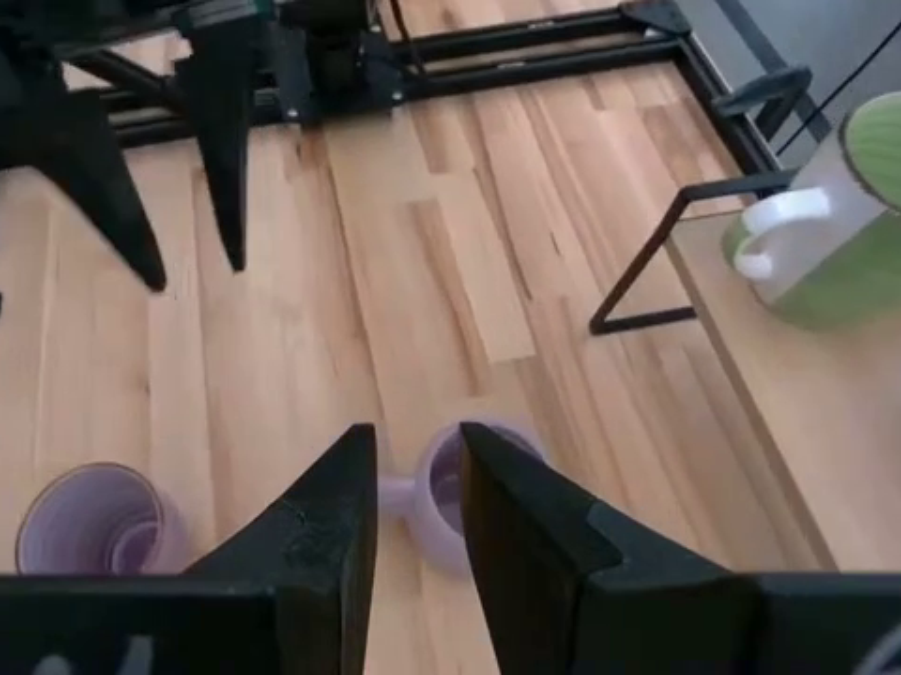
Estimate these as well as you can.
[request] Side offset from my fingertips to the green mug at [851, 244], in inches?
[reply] Just about 8.4 inches to the right.
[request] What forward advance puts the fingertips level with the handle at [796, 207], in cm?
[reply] 19.2 centimetres in the pointing direction.
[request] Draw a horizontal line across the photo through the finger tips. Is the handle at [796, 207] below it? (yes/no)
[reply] No.
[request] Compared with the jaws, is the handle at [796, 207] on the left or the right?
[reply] Right, as far as I can tell.
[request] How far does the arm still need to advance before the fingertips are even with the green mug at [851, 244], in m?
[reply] Estimated 0.181 metres.
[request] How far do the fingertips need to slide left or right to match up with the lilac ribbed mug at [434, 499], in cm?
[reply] Maybe 3.1 centimetres to the right.
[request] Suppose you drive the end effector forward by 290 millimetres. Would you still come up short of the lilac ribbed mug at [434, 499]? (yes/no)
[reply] no
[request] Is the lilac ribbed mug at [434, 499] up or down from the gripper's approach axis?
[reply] It's down.
